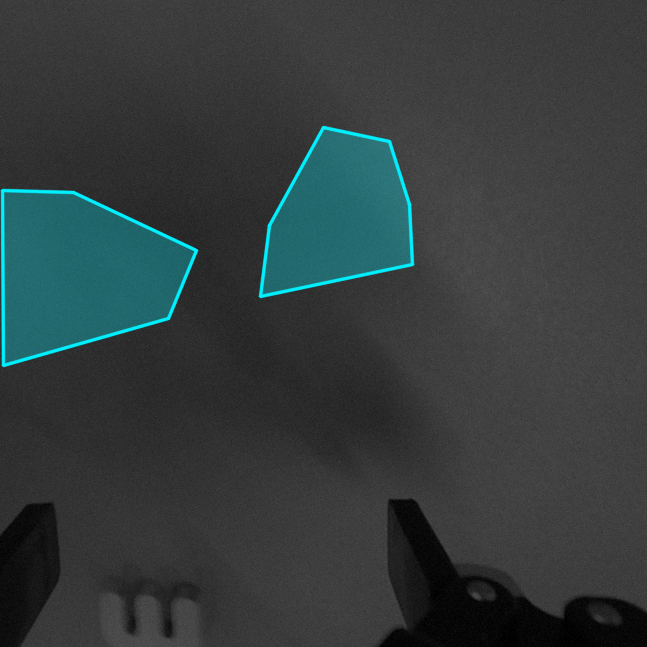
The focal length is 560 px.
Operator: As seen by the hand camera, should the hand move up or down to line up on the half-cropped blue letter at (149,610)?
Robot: Down.
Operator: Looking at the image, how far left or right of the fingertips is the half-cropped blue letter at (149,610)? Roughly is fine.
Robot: 28 millimeters left.
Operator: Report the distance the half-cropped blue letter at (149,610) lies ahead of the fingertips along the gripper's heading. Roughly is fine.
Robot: Approx. 28 millimeters.
